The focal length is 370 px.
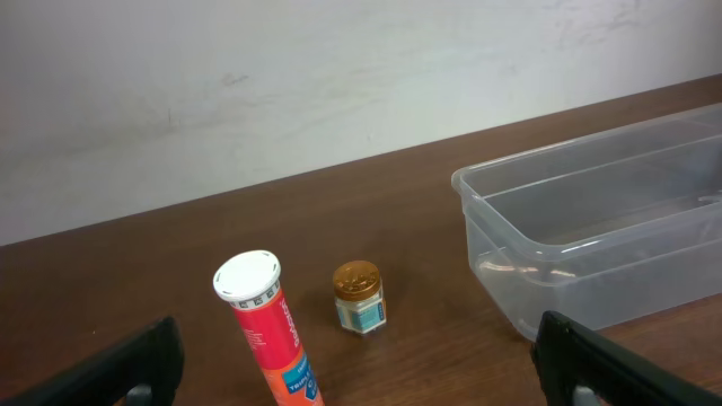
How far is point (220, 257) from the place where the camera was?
445 mm

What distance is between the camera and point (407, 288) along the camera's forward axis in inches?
13.72

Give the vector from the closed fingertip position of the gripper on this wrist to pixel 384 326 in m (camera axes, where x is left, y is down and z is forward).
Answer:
(-0.020, 0.071, 0.218)

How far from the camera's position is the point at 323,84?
0.570 meters

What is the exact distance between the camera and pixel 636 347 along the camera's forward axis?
25.6cm

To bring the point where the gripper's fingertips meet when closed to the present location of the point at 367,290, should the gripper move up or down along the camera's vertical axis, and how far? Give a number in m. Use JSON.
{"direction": "down", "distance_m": 0.033}

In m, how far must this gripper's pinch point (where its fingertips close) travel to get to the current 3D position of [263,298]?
0.091

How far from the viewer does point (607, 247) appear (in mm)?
216

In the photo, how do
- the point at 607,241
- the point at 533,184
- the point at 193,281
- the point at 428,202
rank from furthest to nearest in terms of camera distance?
1. the point at 428,202
2. the point at 193,281
3. the point at 533,184
4. the point at 607,241

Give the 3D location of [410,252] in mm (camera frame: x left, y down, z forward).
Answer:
(-52, 52, 395)

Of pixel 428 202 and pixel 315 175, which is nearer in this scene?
pixel 428 202

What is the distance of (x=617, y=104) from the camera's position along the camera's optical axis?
66.4 cm

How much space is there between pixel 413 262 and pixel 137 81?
45.7 cm

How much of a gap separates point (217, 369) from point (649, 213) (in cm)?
43.7

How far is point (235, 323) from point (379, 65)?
42.9 cm

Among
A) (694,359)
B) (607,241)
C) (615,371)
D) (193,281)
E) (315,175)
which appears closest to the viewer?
(615,371)

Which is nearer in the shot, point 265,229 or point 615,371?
point 615,371

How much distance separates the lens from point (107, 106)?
0.517 meters

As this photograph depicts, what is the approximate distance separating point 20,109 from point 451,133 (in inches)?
25.52

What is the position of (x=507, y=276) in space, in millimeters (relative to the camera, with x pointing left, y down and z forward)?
(-110, 56, 277)

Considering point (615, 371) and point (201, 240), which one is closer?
point (615, 371)

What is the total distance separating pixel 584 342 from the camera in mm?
75

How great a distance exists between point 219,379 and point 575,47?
727 mm

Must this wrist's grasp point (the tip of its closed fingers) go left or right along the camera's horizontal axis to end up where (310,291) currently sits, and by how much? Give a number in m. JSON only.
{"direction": "left", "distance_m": 0.050}

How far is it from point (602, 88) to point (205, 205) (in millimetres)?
743

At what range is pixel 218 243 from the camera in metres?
0.474

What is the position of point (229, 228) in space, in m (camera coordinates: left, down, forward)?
(0.183, 0.034, 0.505)
